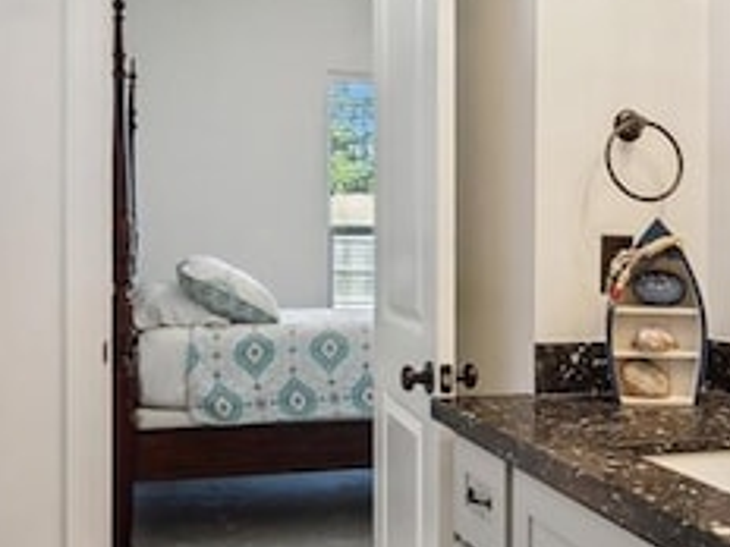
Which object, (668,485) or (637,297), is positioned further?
(637,297)

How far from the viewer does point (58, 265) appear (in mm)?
2463

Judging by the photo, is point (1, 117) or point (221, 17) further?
point (221, 17)

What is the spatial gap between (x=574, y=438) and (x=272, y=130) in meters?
4.87

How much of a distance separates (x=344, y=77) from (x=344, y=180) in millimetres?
674

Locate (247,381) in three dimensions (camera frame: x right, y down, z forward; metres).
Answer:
(-0.46, 0.43, 3.86)

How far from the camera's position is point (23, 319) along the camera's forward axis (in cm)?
245

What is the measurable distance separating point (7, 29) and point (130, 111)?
77.2 inches

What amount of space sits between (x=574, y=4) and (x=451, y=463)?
95cm

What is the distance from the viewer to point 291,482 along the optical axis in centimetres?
471

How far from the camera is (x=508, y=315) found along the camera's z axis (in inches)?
80.5

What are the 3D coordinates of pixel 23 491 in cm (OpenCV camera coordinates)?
(-84, 54, 245)

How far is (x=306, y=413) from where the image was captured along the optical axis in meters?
3.90

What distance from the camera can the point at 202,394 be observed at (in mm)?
3816

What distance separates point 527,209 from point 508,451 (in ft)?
2.03

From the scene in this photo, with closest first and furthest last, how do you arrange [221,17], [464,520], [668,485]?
[668,485] → [464,520] → [221,17]

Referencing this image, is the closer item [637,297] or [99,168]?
[637,297]

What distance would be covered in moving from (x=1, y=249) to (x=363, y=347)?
72.2 inches

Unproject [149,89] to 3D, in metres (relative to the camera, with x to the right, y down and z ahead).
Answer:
(-1.30, -1.13, 5.88)

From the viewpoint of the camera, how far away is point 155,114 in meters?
5.90

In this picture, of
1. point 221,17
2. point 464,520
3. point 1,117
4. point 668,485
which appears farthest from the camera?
point 221,17

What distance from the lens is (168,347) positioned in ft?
12.6

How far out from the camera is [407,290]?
2229 mm
